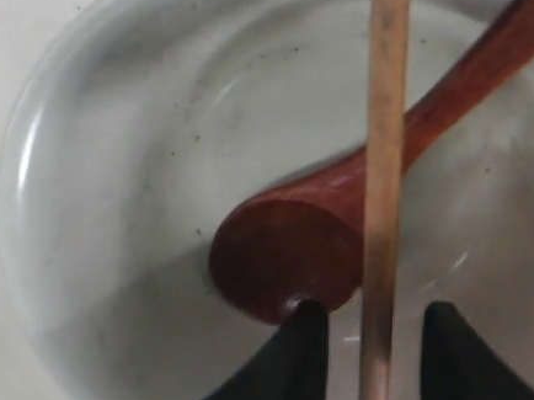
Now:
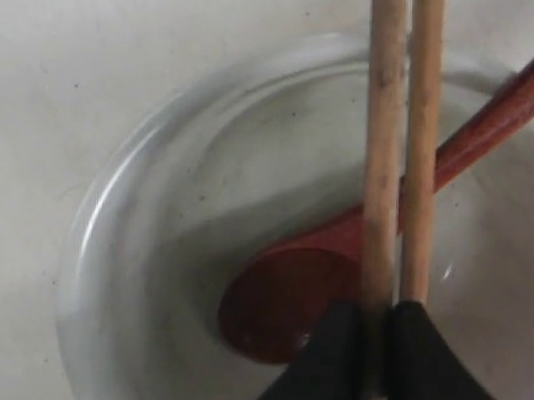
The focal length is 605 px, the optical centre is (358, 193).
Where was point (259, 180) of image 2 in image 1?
[259, 122]
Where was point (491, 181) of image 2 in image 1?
[523, 143]
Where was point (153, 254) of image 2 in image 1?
[134, 190]
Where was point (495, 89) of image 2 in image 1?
[492, 17]
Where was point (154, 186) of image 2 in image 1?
[120, 116]
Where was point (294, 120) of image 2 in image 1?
[297, 55]
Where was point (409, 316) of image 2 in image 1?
on the gripper
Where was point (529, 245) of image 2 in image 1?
out of view
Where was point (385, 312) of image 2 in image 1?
on the gripper
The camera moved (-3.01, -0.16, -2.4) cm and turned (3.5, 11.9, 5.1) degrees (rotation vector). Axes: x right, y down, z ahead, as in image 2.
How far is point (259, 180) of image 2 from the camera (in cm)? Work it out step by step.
Same point in image 1: (259, 122)
Lens distortion: small
With the camera's turn undone = (259, 122) rotated by (-3.5, -11.9, -5.1) degrees = (120, 172)
Shift in x = 120 - 259 = -139 px
Pixels from centre = 120 - 358 = -238 px
Depth = (focal length · move right - pixels from centre · move ahead) / shift = (605 · (-3.01) - (-238) · (-2.4)) / (-139) = (-1821.05 - 571.2) / (-139) = -2392.25 / (-139) = 17.2 cm
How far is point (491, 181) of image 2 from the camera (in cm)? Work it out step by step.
Same point in image 1: (523, 143)
Lens distortion: small
With the camera's turn undone = (523, 143) rotated by (-3.5, -11.9, -5.1) degrees = (390, 173)
Shift in x = 390 - 491 = -101 px
Pixels from centre = 390 - 358 = 32 px
Depth = (focal length · move right - pixels from centre · move ahead) / shift = (605 · (-3.01) - 32 · (-2.4)) / (-101) = (-1821.05 - (-76.8)) / (-101) = -1744.25 / (-101) = 17.3 cm
